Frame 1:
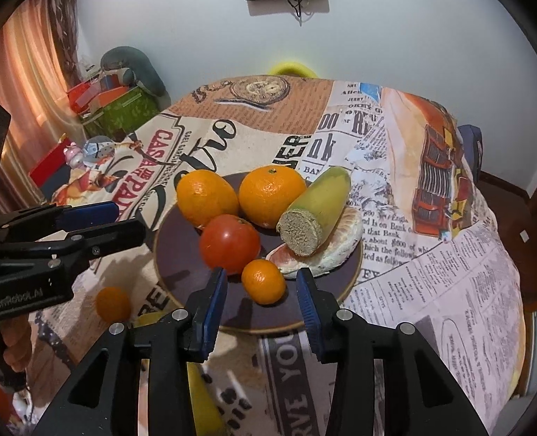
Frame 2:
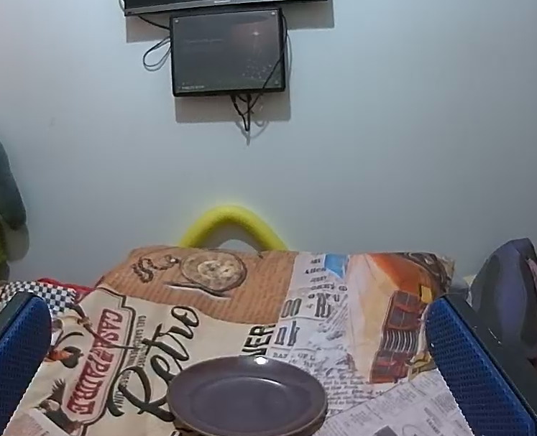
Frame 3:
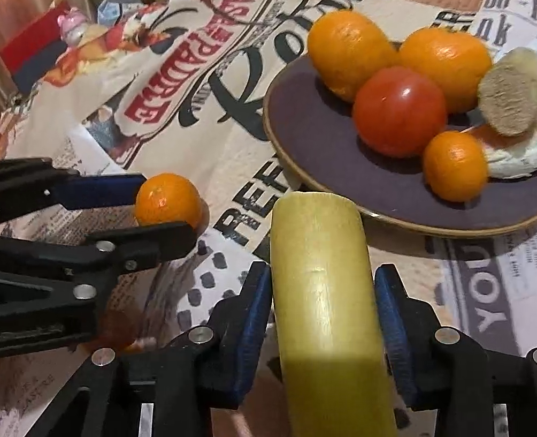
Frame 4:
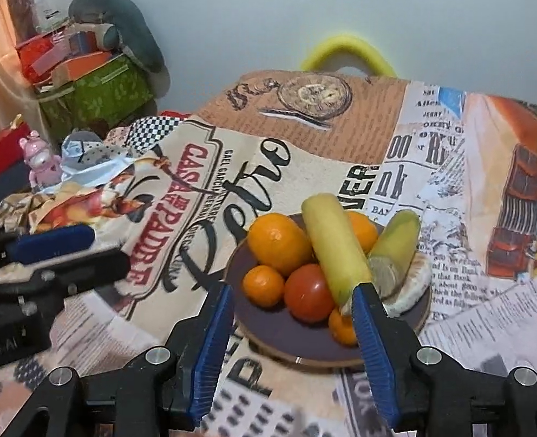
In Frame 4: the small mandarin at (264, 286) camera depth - 279 mm.
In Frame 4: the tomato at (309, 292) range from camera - 262 mm.
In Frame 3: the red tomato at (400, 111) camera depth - 140 mm.
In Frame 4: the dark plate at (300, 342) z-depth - 258 mm.
